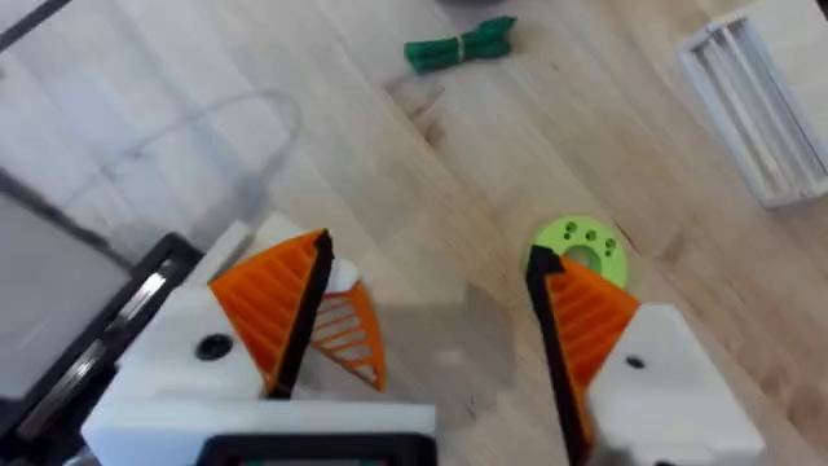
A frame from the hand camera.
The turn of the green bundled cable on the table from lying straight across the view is 16 deg.
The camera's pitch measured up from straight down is 11 deg.
